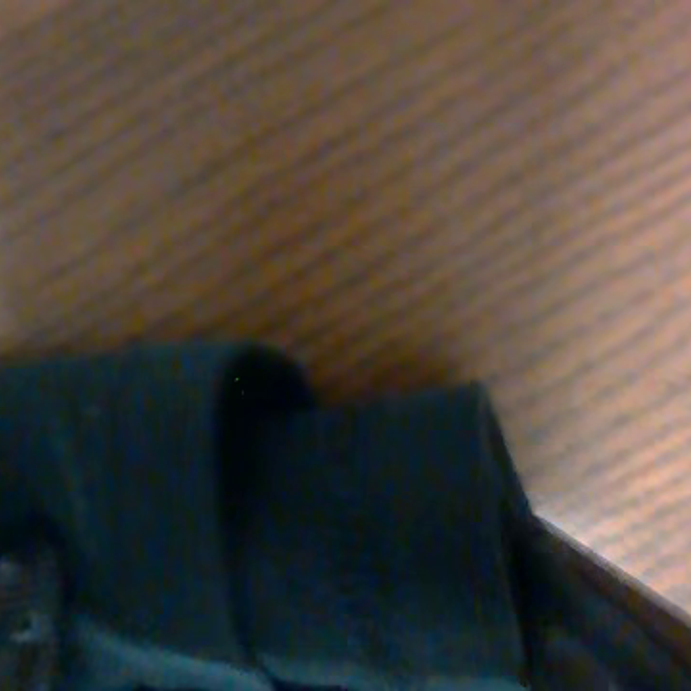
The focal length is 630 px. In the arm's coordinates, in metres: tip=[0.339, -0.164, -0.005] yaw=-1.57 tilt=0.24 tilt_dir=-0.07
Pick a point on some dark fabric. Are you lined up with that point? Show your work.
Dark fabric: at (288, 538)
Spot straight below the gripper: (279, 571)
Offset right in the image ≈ 0.001 m
Offset up in the image ≈ 0.010 m
Image right, in the arm's axes = (cos(yaw), sin(yaw)) = (cos(-1.57), sin(-1.57)) = (0.001, -1.000)
Image up, in the arm's axes = (-sin(yaw), cos(yaw)) = (1.000, 0.001)
Move = offset right * image right + offset up * image up = 0.001 * (0.001, -1.000) + 0.010 * (1.000, 0.001) = (0.010, -0.001) m
Target = tip + move = (0.339, -0.164) + (0.010, -0.001) = (0.349, -0.165) m
Distance to move = sqrt(0.010^2 + (-0.001)^2) = 0.010 m
Lined up (within 0.02 m)? 0.010 < 0.02, so yes
